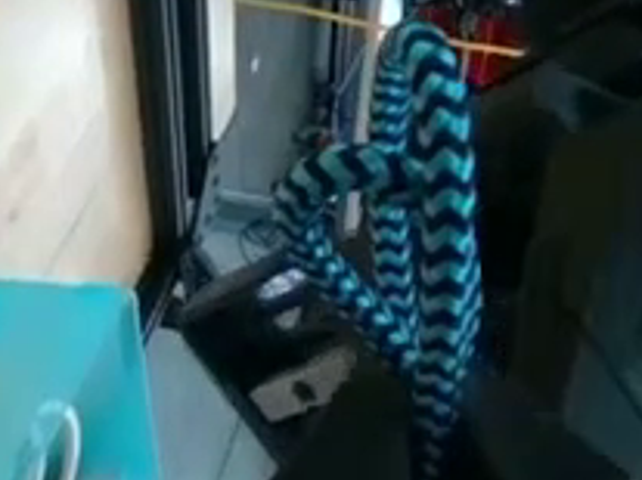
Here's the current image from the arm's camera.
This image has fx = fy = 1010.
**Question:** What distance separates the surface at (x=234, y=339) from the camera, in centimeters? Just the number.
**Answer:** 21.3

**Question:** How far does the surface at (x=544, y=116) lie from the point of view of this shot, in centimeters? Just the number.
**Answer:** 18.6

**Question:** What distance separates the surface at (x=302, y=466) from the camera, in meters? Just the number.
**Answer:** 0.078

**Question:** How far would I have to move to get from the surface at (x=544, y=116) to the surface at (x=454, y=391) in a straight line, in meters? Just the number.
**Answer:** 0.104

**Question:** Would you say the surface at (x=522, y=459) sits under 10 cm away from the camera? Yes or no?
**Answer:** Yes

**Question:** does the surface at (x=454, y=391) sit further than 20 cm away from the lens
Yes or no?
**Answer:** No

